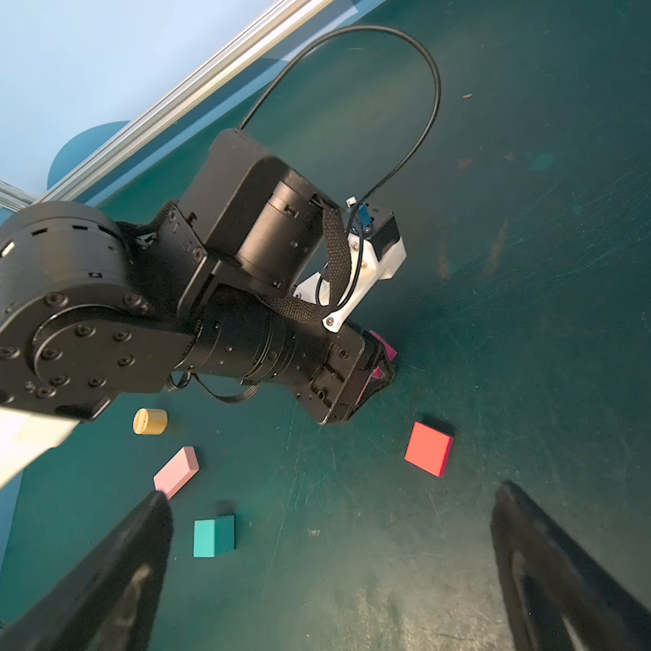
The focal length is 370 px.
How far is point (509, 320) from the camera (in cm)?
30.3
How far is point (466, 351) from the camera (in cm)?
31.4
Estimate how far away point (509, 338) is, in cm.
29.9
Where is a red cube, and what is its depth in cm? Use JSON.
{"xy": [428, 444], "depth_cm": 29.6}
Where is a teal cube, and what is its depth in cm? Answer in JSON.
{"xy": [215, 532], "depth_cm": 36.7}
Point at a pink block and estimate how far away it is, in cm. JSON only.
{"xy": [179, 471], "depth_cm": 43.4}
